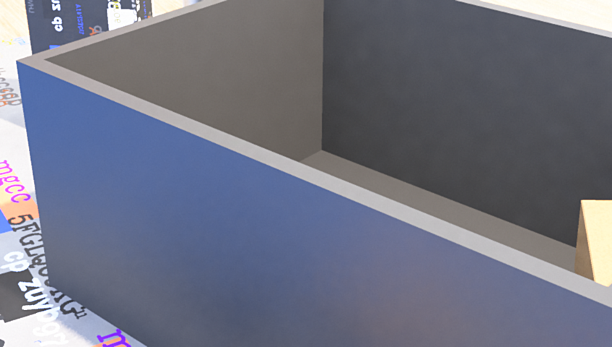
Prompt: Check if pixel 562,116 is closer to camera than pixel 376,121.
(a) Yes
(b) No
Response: (a) Yes

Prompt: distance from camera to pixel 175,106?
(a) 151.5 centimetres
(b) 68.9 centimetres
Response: (b) 68.9 centimetres

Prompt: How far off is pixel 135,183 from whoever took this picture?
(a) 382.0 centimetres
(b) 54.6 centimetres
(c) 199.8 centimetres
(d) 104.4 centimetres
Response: (b) 54.6 centimetres

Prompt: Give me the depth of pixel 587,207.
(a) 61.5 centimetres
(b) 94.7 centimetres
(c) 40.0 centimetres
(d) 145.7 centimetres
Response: (a) 61.5 centimetres

